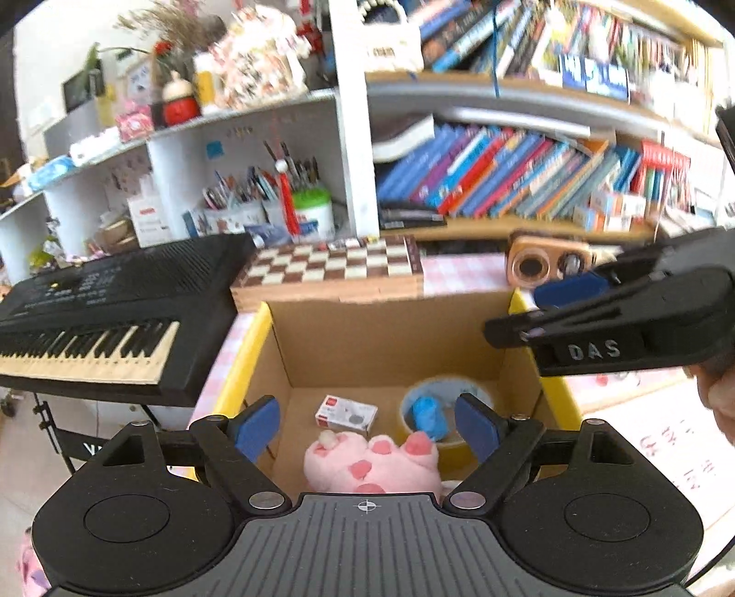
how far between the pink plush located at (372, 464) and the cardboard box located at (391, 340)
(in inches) 5 inches
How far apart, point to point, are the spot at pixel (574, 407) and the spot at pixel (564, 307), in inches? 4 inches
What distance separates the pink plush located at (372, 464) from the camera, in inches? 9 inches
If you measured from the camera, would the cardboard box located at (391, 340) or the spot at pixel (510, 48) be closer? the cardboard box located at (391, 340)
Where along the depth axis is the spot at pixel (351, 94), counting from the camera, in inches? 18 inches
